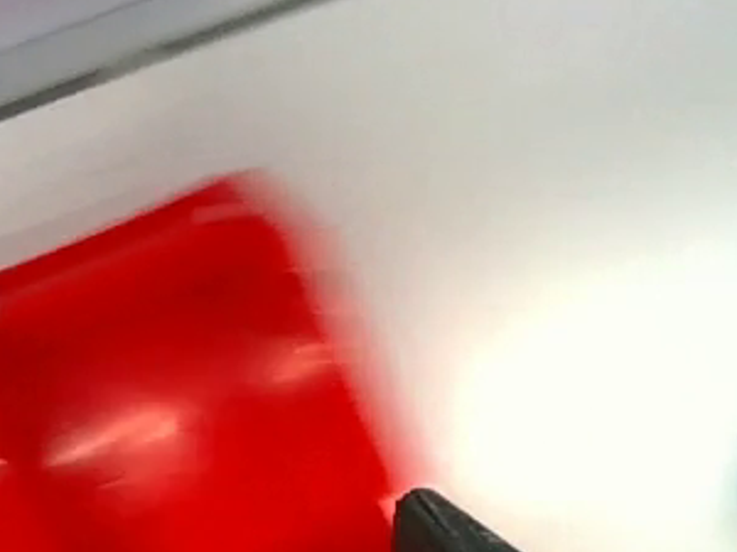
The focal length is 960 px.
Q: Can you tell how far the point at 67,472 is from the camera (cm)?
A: I'd say 32.6 cm.
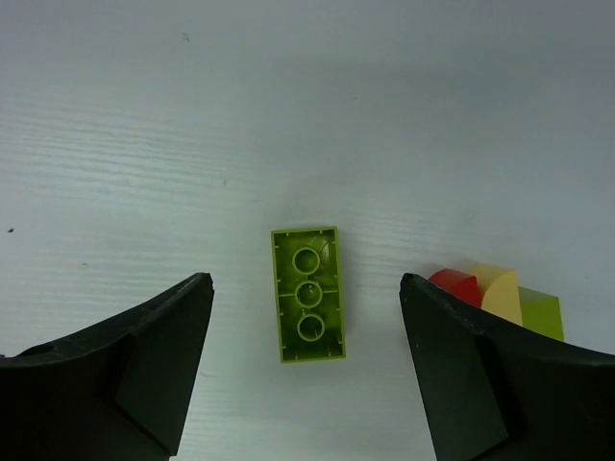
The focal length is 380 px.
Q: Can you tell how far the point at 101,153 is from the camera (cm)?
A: I'd say 19.8 cm.
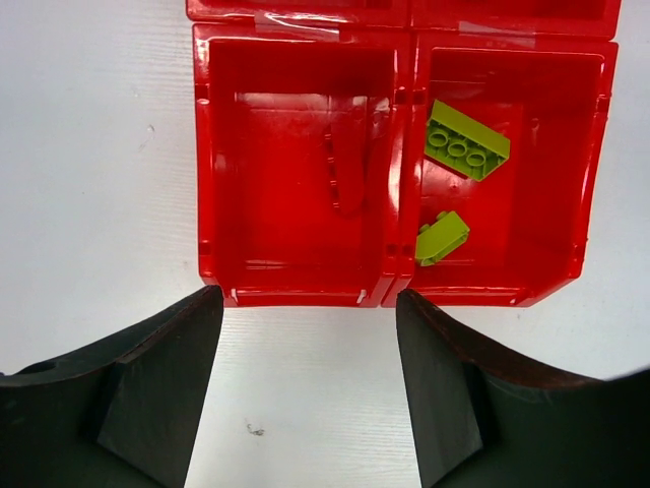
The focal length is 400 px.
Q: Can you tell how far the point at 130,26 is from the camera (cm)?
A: I'd say 27.7 cm.
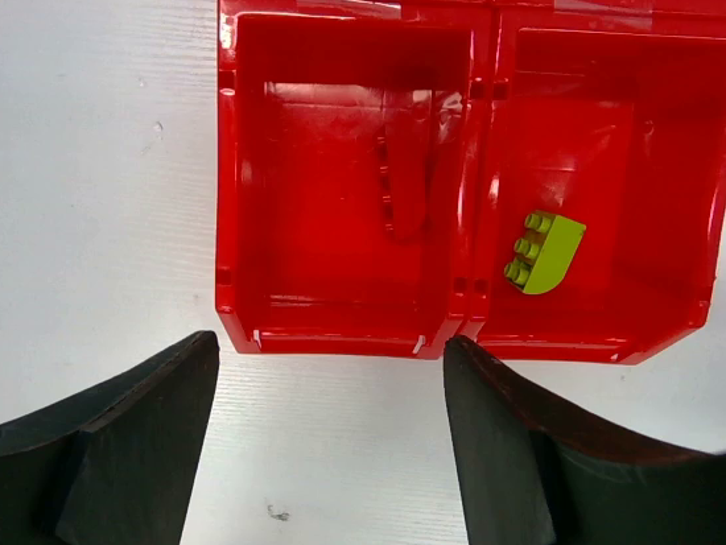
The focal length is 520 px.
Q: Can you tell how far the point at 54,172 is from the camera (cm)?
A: I'd say 30.2 cm.
